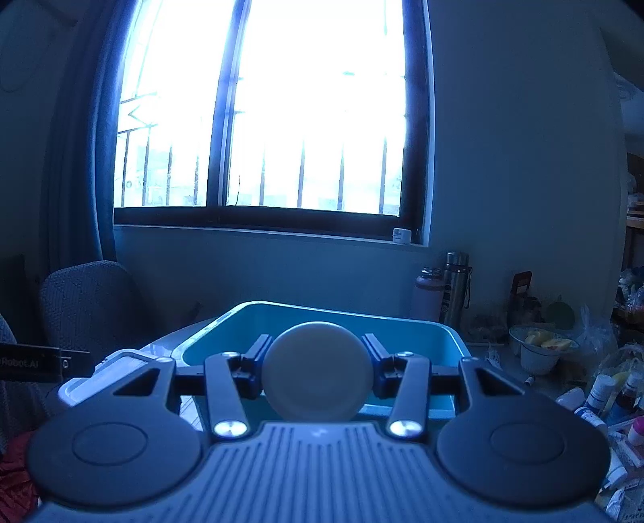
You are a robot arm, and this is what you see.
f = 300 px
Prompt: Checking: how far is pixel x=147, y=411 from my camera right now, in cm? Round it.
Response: 5

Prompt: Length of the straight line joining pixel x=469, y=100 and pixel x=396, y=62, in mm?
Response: 338

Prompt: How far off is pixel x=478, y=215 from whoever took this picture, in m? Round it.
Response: 0.73

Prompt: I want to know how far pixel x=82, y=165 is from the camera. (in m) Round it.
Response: 0.72

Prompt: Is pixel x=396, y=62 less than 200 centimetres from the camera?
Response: Yes.

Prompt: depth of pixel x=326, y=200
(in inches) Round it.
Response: 39

